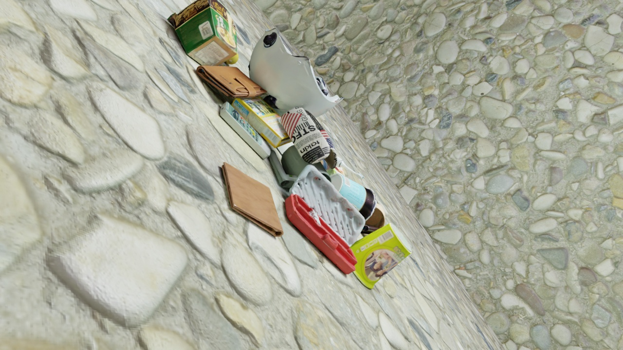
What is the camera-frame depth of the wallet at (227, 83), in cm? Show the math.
Opposite edges: (196, 68), (266, 92)
Real span across the view: about 15.7 cm
Span in the image = sqrt((266 - 196)^2 + (92 - 68)^2) = 74 px
Focal length: about 450 px
Depth = focal length * real span / span in the image = 450 * 15.7 / 74 = 95.5 cm
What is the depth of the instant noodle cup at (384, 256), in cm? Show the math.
Opposite edges: (354, 274), (401, 231)
Real span across the view: about 14.0 cm
Span in the image = sqrt((401 - 354)^2 + (274 - 231)^2) = 64 px
Depth = focal length * real span / span in the image = 450 * 14.0 / 64 = 98.4 cm
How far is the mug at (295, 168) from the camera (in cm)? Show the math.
Opposite edges: (275, 177), (323, 164)
Real span across the view: about 10.6 cm
Span in the image = sqrt((323 - 275)^2 + (177 - 164)^2) = 50 px
Depth = focal length * real span / span in the image = 450 * 10.6 / 50 = 95.4 cm
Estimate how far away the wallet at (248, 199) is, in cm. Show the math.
Opposite edges: (223, 162), (281, 235)
Real span across the view: about 14.8 cm
Span in the image = sqrt((281 - 223)^2 + (235 - 162)^2) = 93 px
Depth = focal length * real span / span in the image = 450 * 14.8 / 93 = 71.6 cm
